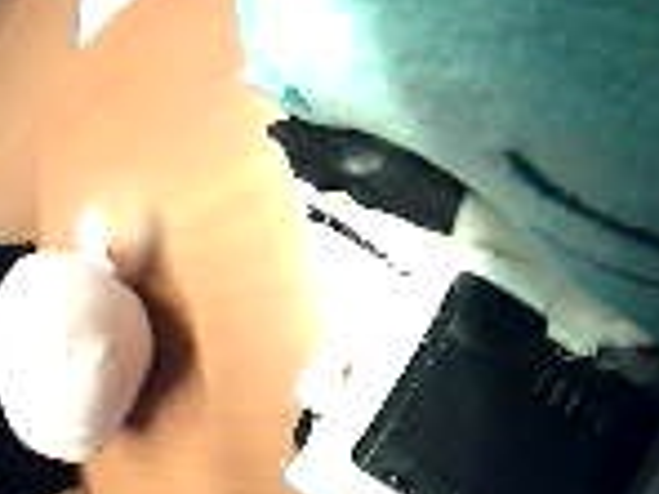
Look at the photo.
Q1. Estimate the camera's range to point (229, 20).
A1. The camera is 19.0 cm from point (229, 20).

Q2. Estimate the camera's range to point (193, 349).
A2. The camera is 18.1 cm from point (193, 349).

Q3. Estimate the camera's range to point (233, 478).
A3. The camera is 16.5 cm from point (233, 478).

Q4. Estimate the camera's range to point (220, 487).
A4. The camera is 16.9 cm from point (220, 487).

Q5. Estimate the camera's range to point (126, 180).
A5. The camera is 21.2 cm from point (126, 180).

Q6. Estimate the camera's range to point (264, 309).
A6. The camera is 16.6 cm from point (264, 309).

